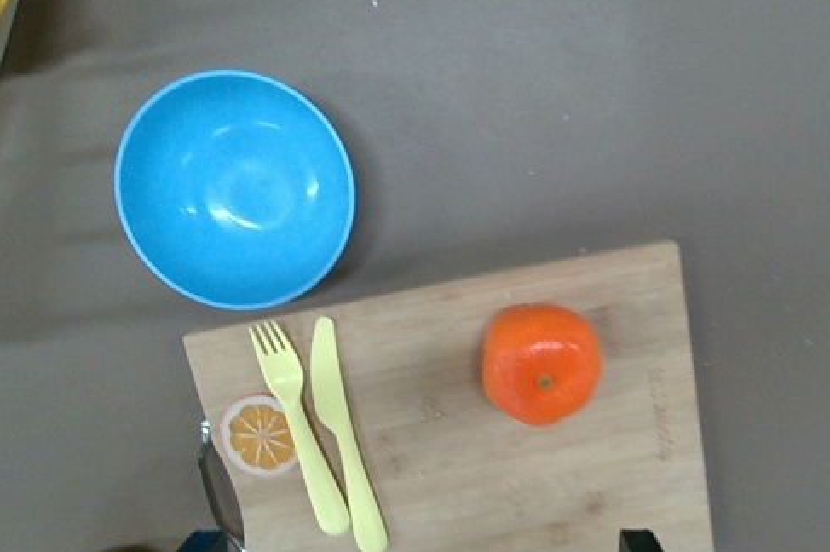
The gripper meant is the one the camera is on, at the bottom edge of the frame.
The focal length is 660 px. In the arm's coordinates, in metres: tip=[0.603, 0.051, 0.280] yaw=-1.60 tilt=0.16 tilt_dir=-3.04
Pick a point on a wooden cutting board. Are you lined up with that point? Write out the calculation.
Wooden cutting board: pixel (462, 511)
Going straight down, the gripper lands at: (442, 290)
Gap right in the image ~ 0.010 m
Gap up in the image ~ -0.159 m
Image right, in the arm's axes = (cos(yaw), sin(yaw)) = (cos(-1.60), sin(-1.60)) = (-0.029, -1.000)
Image up, in the arm's axes = (-sin(yaw), cos(yaw)) = (1.000, -0.029)
Move = gap right * image right + gap up * image up = 0.010 * (-0.029, -1.000) + (-0.159) * (1.000, -0.029) = (-0.159, -0.005) m
New position = tip + move = (0.603, 0.051) + (-0.159, -0.005) = (0.444, 0.046) m
Length of the move = sqrt((-0.159)**2 + (-0.005)**2) = 0.159 m
Lined up (within 0.02 m)? 0.159 >= 0.02, so no
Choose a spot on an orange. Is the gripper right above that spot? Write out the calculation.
Orange: pixel (542, 365)
Going straight down, the gripper lands at: (442, 290)
Gap right in the image ~ 0.059 m
Gap up in the image ~ -0.033 m
Image right, in the arm's axes = (cos(yaw), sin(yaw)) = (cos(-1.60), sin(-1.60)) = (-0.029, -1.000)
Image up, in the arm's axes = (-sin(yaw), cos(yaw)) = (1.000, -0.029)
Move = gap right * image right + gap up * image up = 0.059 * (-0.029, -1.000) + (-0.033) * (1.000, -0.029) = (-0.035, -0.058) m
New position = tip + move = (0.603, 0.051) + (-0.035, -0.058) = (0.568, -0.007) m
Length of the move = sqrt((-0.035)**2 + (-0.058)**2) = 0.068 m
Lined up (within 0.02 m)? 0.068 >= 0.02, so no
